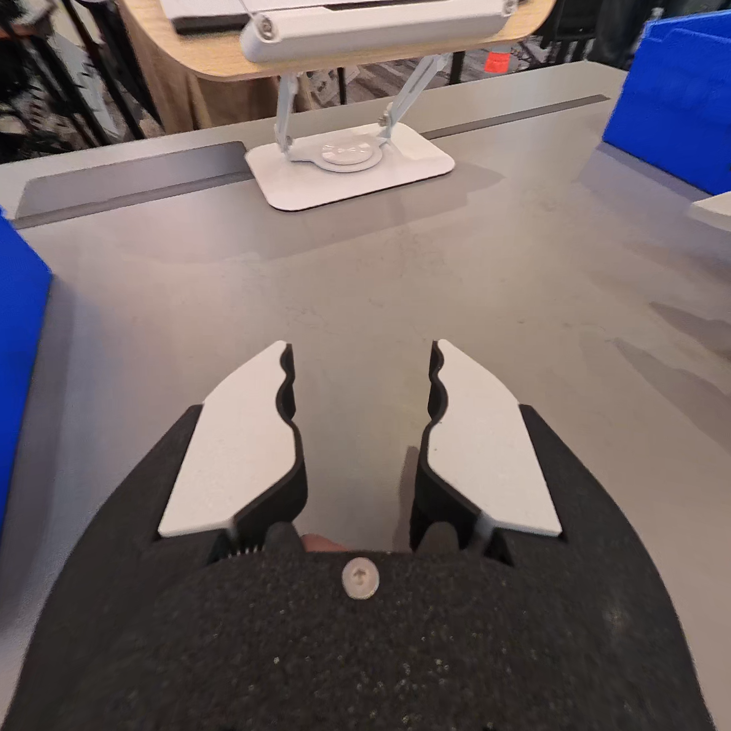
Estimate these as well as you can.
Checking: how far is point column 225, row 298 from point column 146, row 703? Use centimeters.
Roughly 24.9cm.
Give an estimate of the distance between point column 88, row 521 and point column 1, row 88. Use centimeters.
Roughly 273.8cm.
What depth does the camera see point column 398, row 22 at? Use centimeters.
Roughly 21.4cm.
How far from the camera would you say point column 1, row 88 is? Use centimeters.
Roughly 160.1cm.
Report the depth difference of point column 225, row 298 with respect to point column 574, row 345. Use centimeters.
Roughly 3.3cm.
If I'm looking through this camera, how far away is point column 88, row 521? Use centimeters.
Roughly 15.9cm.
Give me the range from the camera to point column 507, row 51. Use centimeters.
Roughly 134.0cm.
